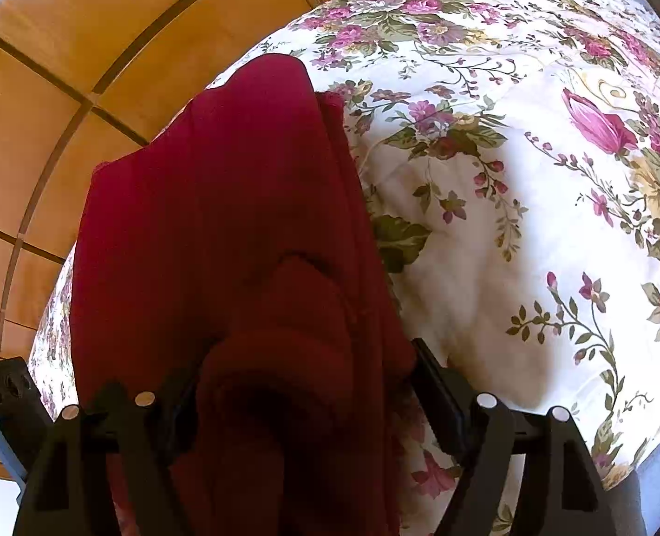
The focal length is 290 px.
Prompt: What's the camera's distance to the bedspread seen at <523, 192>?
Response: 4.5 inches

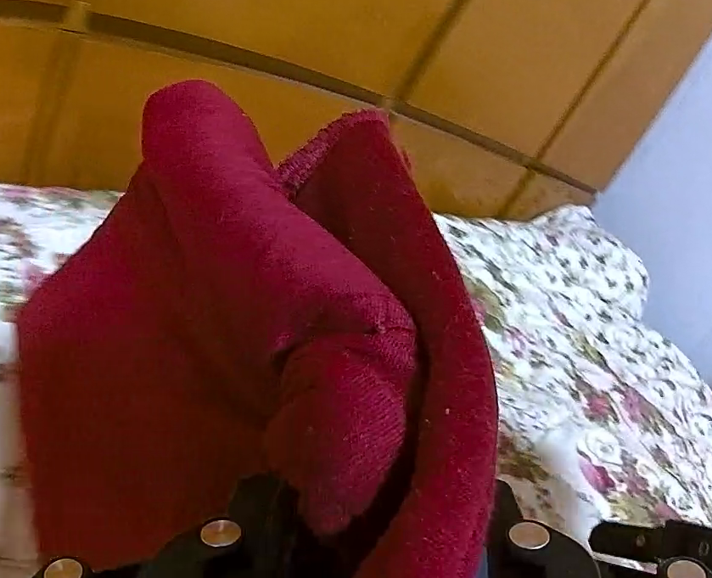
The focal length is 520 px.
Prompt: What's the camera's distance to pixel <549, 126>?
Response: 32.8 inches

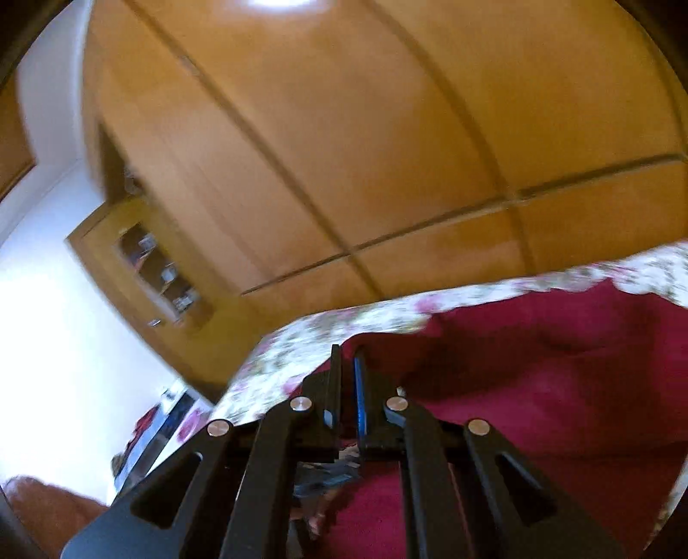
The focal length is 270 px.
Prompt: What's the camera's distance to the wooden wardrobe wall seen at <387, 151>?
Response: 15.3 inches

